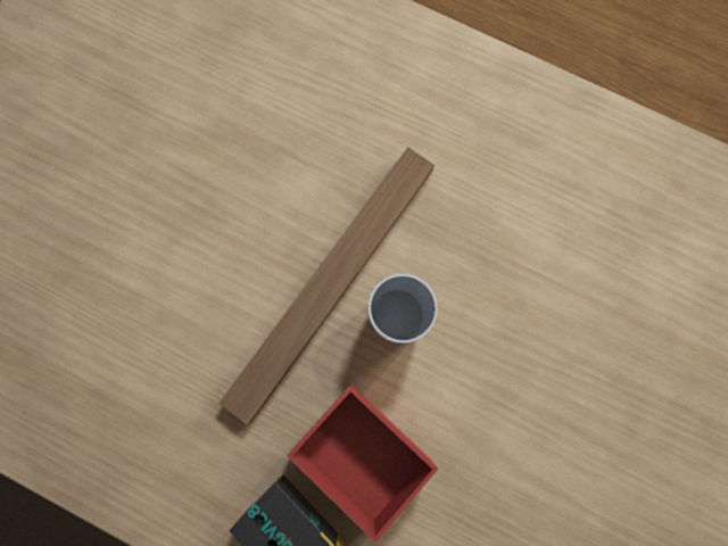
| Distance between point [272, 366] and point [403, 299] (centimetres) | 12.9 |
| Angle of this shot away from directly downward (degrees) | 10 |
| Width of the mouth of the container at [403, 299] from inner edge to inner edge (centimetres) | 5.1 |
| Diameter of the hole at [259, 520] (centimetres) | 0.9 |
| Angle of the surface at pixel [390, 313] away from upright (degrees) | 90 |
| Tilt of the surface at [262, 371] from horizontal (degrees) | 0 |
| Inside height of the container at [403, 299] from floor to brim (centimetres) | 6.3 |
